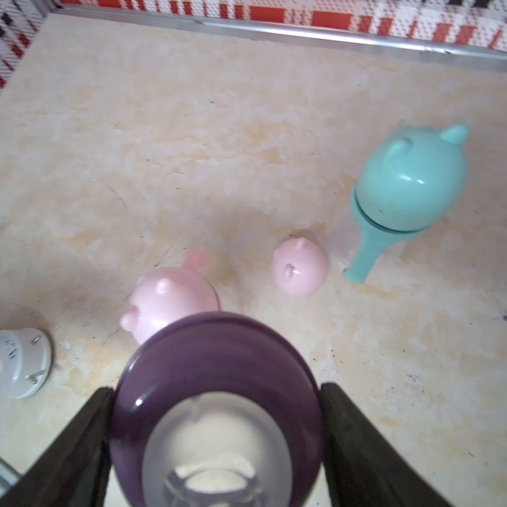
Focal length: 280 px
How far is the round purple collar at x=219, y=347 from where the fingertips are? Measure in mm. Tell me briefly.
Approximately 25 millimetres.

